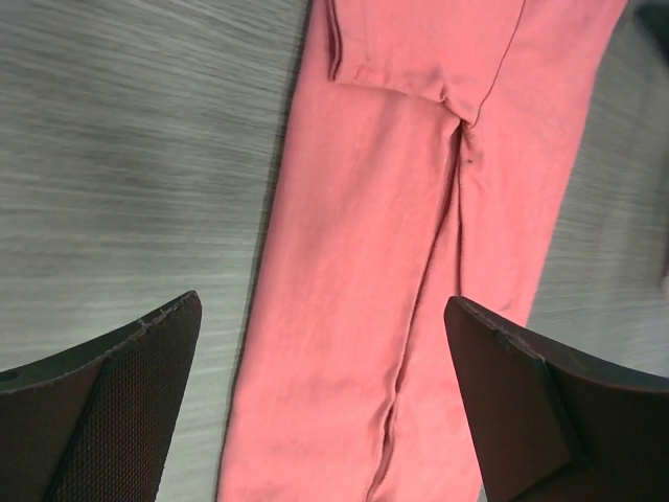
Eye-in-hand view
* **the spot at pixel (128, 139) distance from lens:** 0.165 m
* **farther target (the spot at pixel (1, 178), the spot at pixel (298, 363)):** The spot at pixel (298, 363)
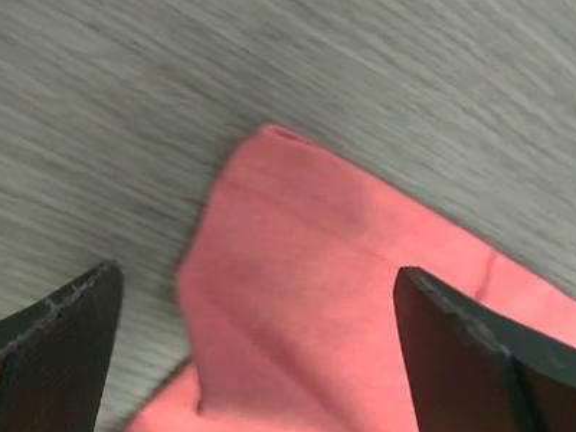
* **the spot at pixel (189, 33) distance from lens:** 0.144 m
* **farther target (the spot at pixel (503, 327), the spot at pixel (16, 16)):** The spot at pixel (16, 16)
